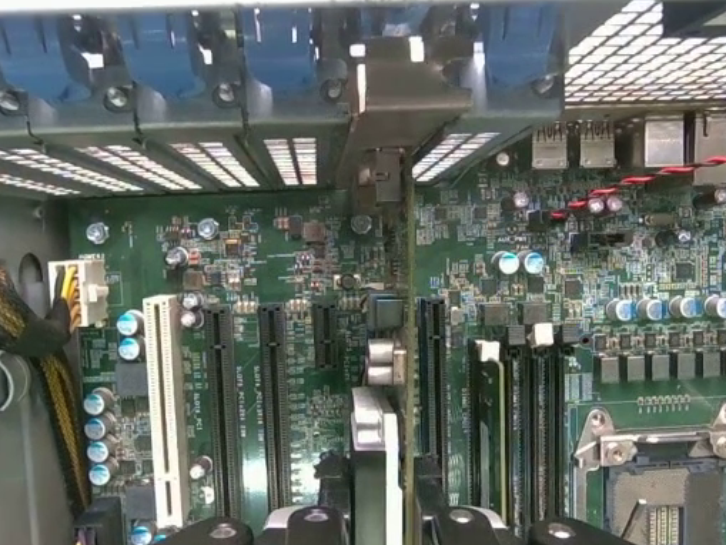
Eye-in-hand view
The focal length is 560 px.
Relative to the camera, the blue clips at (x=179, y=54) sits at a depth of 94 mm.
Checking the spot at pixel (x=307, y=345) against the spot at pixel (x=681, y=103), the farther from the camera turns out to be the spot at pixel (x=307, y=345).
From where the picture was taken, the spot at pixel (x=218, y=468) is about 217 mm away.
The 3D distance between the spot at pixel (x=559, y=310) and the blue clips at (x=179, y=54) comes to 179 mm.
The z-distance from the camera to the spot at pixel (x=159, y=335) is 204 mm.
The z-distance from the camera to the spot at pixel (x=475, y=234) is 223 mm.
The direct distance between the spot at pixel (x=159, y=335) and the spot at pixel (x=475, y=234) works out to 127 mm.
